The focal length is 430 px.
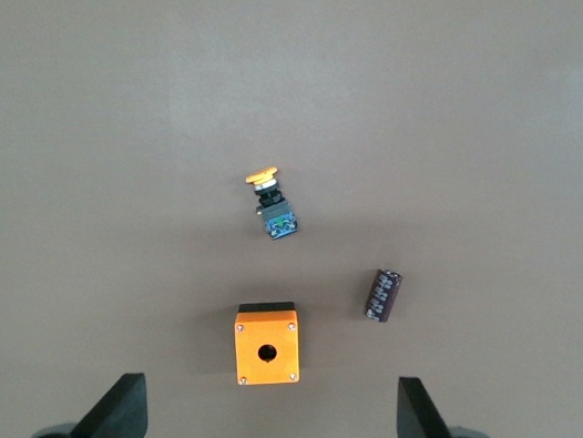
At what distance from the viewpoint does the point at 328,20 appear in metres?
0.496

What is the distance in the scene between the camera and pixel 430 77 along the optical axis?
510mm

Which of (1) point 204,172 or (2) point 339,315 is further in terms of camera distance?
(2) point 339,315

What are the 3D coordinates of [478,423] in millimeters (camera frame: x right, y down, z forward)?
(265, 289, 588)

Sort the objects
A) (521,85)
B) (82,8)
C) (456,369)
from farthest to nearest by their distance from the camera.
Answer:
1. (456,369)
2. (521,85)
3. (82,8)

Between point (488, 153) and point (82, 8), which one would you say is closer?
point (82, 8)

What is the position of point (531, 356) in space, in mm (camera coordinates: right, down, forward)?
(332, 190, 574)

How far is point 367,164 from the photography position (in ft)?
1.719

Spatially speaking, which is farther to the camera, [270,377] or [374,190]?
[374,190]

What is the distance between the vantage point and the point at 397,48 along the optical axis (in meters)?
0.503

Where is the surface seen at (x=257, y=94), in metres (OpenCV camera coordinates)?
(-0.039, -0.145, 0.506)

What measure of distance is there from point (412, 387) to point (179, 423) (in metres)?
0.524

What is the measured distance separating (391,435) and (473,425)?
0.118 metres

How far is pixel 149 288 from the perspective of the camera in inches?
21.19

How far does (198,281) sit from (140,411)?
1.302 ft

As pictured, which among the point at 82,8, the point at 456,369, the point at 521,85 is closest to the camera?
the point at 82,8

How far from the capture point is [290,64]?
1.646 feet

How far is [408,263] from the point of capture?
1.791 feet

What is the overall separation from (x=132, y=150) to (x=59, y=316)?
0.230 meters

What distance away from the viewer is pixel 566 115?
523 millimetres

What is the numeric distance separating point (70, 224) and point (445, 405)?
1.789ft

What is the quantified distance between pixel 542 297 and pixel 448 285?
5.27 inches

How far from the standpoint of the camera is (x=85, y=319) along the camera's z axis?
542 mm
